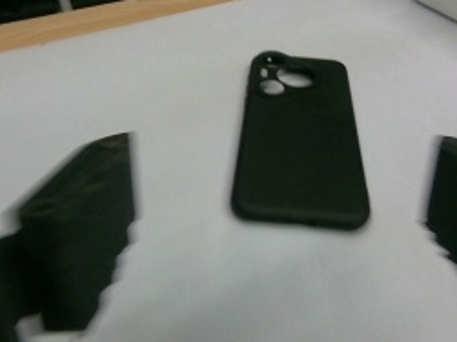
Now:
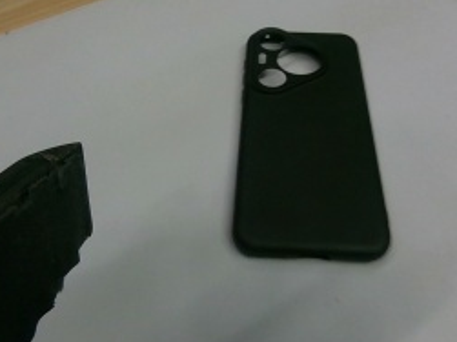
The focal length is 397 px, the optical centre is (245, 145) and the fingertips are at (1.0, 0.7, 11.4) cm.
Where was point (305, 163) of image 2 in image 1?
[298, 151]
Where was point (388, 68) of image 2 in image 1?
[373, 89]
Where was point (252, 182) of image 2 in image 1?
[250, 163]
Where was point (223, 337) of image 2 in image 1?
[219, 285]
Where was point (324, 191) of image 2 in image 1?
[313, 172]
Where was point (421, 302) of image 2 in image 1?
[396, 265]
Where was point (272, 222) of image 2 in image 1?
[267, 193]
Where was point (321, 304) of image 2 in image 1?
[307, 262]
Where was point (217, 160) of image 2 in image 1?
[220, 148]
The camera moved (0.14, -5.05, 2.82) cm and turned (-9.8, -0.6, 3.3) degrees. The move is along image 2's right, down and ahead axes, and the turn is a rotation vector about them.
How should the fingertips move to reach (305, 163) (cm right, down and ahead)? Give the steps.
Match in image 1: (298, 151)
Lens distortion: small
Corrected for the turn = (298, 151) rotated by (9.8, 0.6, -3.3) degrees = (301, 79)
Parallax in y = 79 - 163 = -84 px
Pixels from centre = 79 - 145 = -66 px
Depth = (focal length · move down - pixels from centre · move ahead) / parallax = (397 · (-5.05) - (-66) · 2.82) / (-84) = (-2004.85 - (-186.12)) / (-84) = -1818.73 / (-84) = 21.7 cm
Right of the camera = (x - centre x) · depth / focal length = (305 - 245) · 21.7 / 397 = 3.3 cm
Down from the camera = (y - centre y) · depth / focal length = (163 - 145) · 21.7 / 397 = 1.0 cm
Offset = (right, down, depth) - fingertips = (3.3, 1.0, 21.7) - (1.0, 0.7, 11.4) = (2.3, 0.3, 10.3) cm
Between the fingers? no
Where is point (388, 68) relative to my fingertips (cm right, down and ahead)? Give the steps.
Match in image 1: (373, 89)
Lens distortion: small
Corrected for the turn = (373, 89) rotated by (9.8, 0.6, -3.3) degrees = (377, 9)
Parallax in y = 9 - 68 = -59 px
Pixels from centre = 9 - 145 = -136 px
Depth = (focal length · move down - pixels from centre · move ahead) / parallax = (397 · (-5.05) - (-136) · 2.82) / (-59) = (-2004.85 - (-383.52)) / (-59) = -1621.33 / (-59) = 27.5 cm
Right of the camera = (x - centre x) · depth / focal length = (388 - 245) · 27.5 / 397 = 9.9 cm
Down from the camera = (y - centre y) · depth / focal length = (68 - 145) · 27.5 / 397 = -5.3 cm
Offset = (right, down, depth) - fingertips = (9.9, -5.3, 27.5) - (1.0, 0.7, 11.4) = (8.9, -6.0, 16.1) cm
Between the fingers? no
